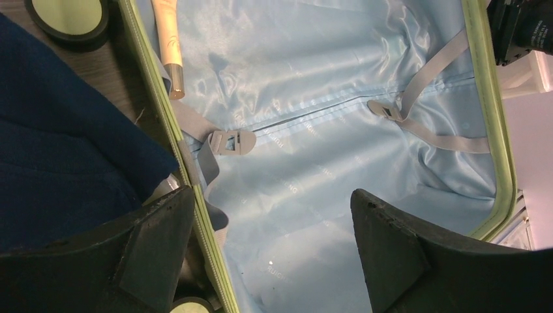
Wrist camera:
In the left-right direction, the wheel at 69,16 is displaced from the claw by 16.2 cm left.
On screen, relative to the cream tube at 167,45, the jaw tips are lower.
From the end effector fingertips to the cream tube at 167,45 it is 19.9 cm.
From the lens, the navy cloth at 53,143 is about 16.6 cm away.
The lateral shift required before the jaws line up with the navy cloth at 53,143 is 13.1 cm left.
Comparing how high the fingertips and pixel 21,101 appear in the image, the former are lower.
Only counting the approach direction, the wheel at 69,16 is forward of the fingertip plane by 14.7 cm.
